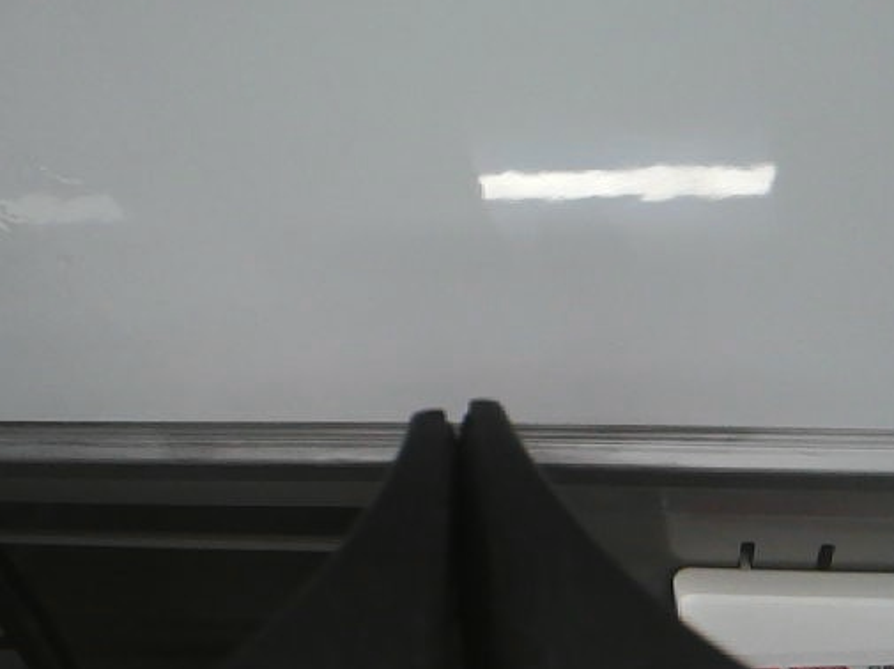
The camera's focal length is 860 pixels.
**Question:** camera to the red label seen at (852, 627) distance pls
No need to be exact.
**Answer:** 45 centimetres.

**Question:** Forward gap along the tool axis between gripper tips and the rail seen at (772, 446)? No need to be exact.
**Answer:** 21 centimetres.

**Question:** Please say if the red label seen at (852, 627) is on the left or right of the tool.
**Answer:** Right.

**Question:** Work out how far left or right the rail seen at (772, 446) is from the claw. No need to be exact.
**Answer:** 13 centimetres to the right.

